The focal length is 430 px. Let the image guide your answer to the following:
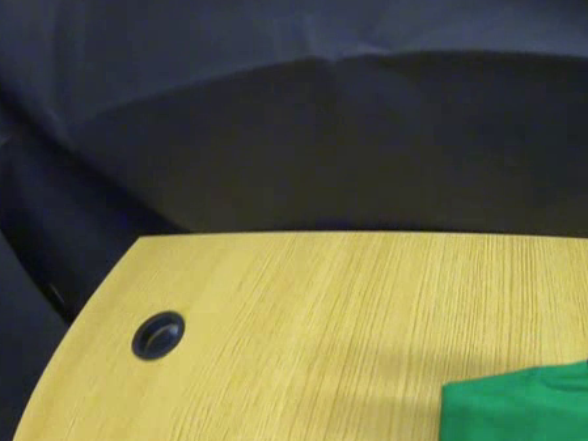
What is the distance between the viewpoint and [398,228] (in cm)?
36.9

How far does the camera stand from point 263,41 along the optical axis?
0.310m

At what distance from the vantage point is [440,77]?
0.273m

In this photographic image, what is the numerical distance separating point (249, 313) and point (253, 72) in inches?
8.54

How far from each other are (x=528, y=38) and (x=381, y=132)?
13.5 centimetres

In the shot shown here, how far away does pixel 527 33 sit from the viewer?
22.8cm

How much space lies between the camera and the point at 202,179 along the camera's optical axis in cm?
41.8

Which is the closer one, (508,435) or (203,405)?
(508,435)

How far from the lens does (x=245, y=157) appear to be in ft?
1.251

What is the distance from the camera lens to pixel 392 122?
1.013 feet

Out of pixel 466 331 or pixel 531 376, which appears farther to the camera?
pixel 466 331

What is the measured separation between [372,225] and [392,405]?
0.198m

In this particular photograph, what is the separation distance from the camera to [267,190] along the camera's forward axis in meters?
0.397

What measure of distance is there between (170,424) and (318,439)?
0.113 metres

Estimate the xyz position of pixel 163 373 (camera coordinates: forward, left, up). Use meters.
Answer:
(0.303, 0.113, -0.122)

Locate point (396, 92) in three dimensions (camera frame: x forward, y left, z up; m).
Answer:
(0.293, -0.065, 0.109)

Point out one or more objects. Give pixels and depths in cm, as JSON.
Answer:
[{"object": "wooden table", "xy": [259, 394], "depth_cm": 26.0}]

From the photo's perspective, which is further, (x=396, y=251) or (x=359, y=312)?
(x=396, y=251)
